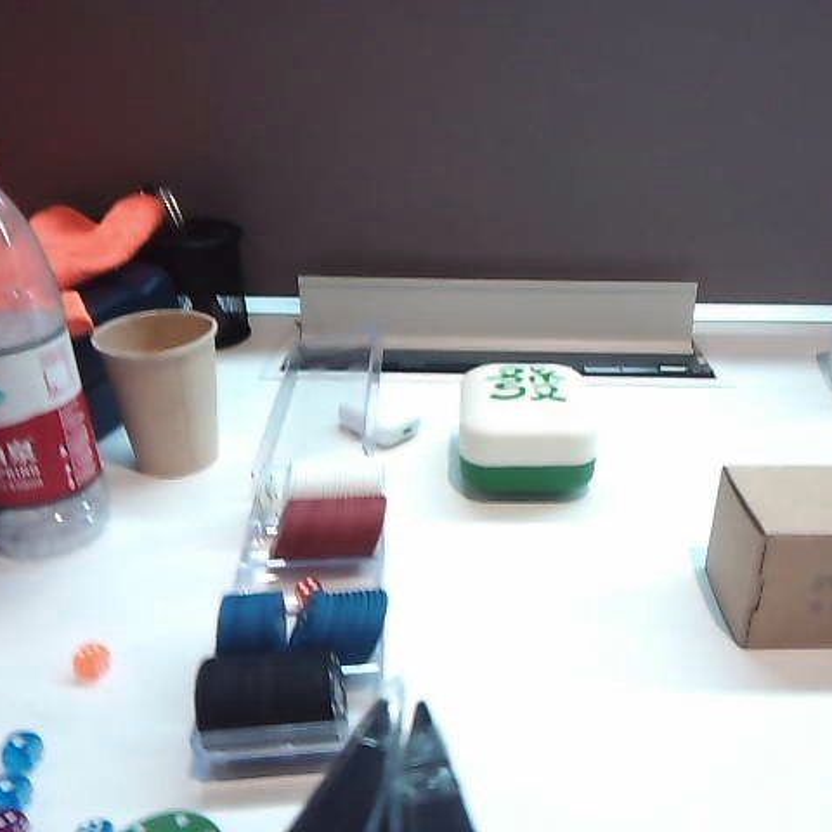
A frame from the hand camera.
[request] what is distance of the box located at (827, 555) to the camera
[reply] 36.1 cm
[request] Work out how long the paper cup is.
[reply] 10.8 cm
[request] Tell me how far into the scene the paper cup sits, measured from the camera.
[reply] 47.1 cm
